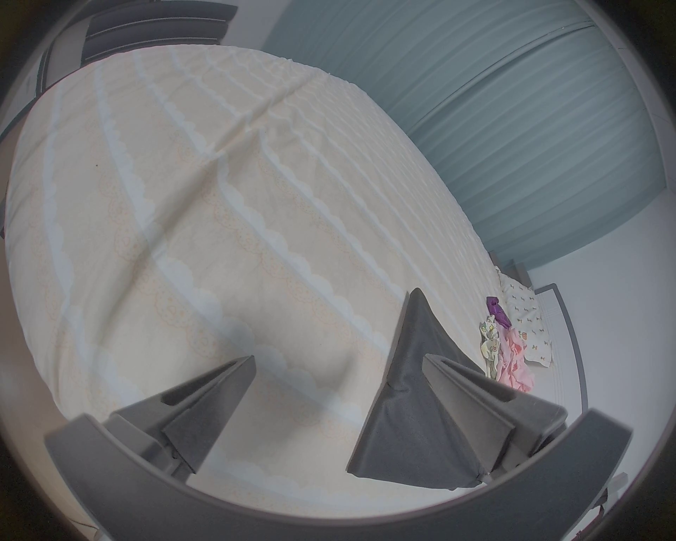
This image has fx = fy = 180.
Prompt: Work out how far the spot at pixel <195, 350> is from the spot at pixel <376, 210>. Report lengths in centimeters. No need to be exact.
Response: about 28 cm

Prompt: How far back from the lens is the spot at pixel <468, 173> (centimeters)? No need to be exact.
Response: about 110 cm

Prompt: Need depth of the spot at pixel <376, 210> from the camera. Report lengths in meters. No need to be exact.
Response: about 0.28 m

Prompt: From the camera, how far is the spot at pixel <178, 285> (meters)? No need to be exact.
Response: about 0.09 m

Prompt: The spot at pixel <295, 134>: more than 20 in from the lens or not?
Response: no

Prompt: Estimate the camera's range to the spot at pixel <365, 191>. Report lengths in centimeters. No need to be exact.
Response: about 28 cm

